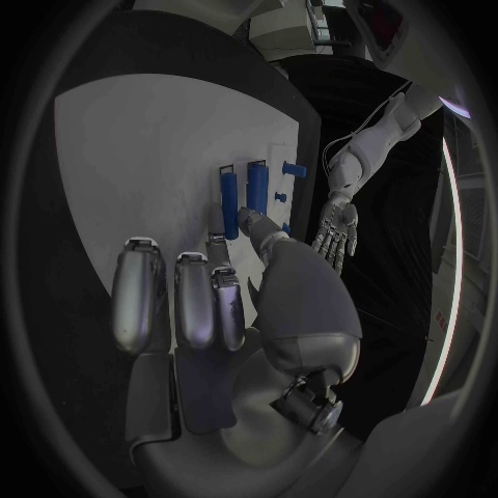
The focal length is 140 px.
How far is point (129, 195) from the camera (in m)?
0.07
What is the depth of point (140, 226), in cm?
8.6
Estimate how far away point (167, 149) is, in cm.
8.6
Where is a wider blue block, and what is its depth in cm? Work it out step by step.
Position in the image: (256, 187)
Edge pixels: (247, 187), (268, 188)
Span in pixels = √((268 - 247)² + (188 - 187)²) = 21 px
True span ≈ 2.4 cm
Depth = focal length × true span / span in pixels = 140 × 2.4 / 21 = 16.0 cm
